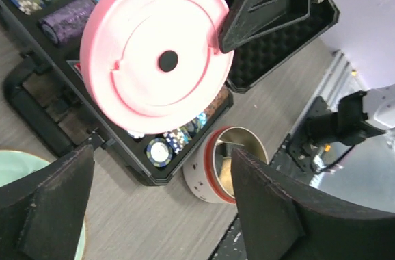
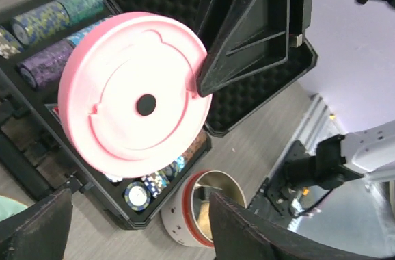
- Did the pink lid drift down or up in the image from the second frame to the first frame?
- up
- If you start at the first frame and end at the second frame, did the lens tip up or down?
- up
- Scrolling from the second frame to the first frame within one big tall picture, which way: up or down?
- down
